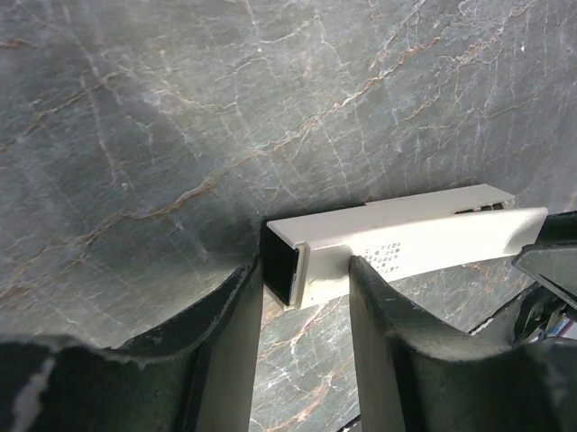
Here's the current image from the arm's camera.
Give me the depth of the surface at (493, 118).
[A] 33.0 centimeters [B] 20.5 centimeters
[B]
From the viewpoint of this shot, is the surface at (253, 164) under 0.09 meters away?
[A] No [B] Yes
[A]
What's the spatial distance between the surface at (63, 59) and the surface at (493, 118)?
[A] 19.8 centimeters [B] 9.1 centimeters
[A]
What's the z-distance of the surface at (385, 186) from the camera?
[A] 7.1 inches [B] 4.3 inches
[A]
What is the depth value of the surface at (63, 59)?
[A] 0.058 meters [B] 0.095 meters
[B]
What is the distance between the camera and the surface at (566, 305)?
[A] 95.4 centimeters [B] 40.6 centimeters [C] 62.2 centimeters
[B]
